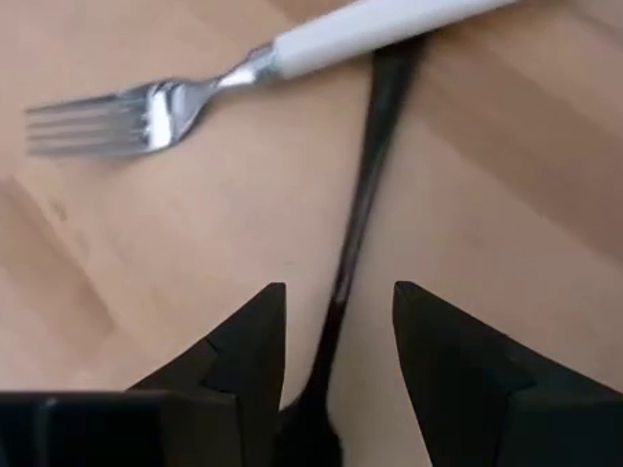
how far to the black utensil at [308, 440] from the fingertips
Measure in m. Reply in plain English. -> The Euclidean distance from the gripper fingertips to the black utensil at [308, 440] is 0.046 meters.
